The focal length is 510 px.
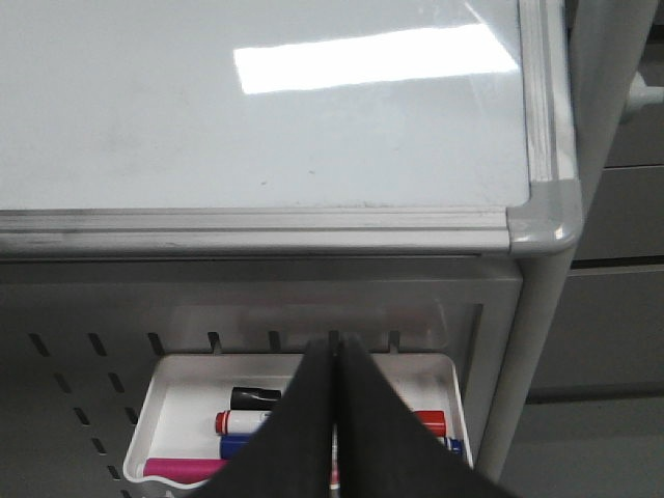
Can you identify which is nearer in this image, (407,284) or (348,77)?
(348,77)

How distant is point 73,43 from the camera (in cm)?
23.8

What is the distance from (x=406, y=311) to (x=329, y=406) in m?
0.226

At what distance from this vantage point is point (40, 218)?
0.224 meters

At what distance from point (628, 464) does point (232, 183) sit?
3.694ft

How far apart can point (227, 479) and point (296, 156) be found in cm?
17.8

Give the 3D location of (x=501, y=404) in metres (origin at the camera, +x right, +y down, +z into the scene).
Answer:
(0.113, 0.114, 0.351)

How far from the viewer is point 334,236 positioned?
0.218 metres

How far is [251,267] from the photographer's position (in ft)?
0.891

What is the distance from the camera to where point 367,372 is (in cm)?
9.4

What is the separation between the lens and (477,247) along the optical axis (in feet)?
0.708

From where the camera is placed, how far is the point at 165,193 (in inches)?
8.92

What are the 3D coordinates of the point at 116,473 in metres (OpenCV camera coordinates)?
(-0.194, 0.208, 0.453)

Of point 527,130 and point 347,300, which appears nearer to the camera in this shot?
point 527,130

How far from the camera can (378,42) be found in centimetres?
23.7

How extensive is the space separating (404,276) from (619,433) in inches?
40.11

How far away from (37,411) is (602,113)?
16.84 inches

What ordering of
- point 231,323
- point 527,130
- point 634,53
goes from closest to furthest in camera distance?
1. point 634,53
2. point 527,130
3. point 231,323

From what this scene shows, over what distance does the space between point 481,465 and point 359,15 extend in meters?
0.343

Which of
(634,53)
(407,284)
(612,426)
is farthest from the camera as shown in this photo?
(612,426)

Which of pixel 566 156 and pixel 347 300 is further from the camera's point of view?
pixel 347 300

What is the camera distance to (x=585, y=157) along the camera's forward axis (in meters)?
0.228

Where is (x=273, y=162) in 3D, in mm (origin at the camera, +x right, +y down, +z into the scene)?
(-28, -34, 228)
